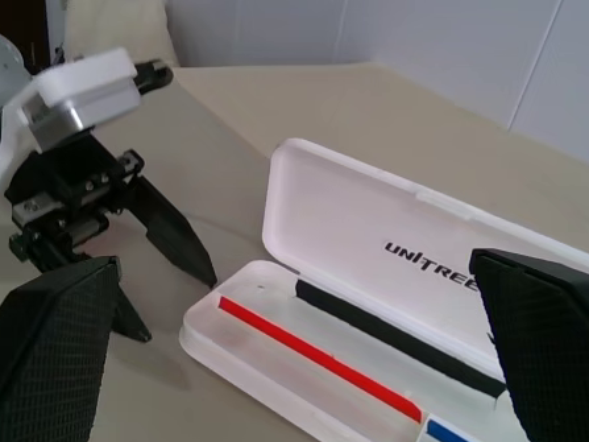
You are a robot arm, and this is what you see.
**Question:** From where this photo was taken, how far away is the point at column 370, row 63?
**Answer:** 85.8 cm

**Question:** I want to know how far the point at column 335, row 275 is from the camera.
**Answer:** 33.1 cm

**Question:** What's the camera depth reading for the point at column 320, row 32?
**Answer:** 88.0 cm

